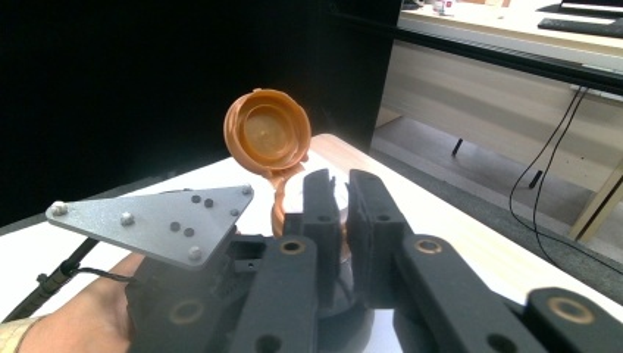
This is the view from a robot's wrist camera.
1. Let me know the depth of the cap at (266, 133). Report lengths in meters.
0.15
2. does the spot at pixel (146, 77) sit further than 0.4 metres away from the lens
Yep.
3. What distance is the spot at pixel (403, 59) from the camera at in meters?
1.56
4. Distance of the spot at pixel (457, 203) from the lens in meters?
1.51
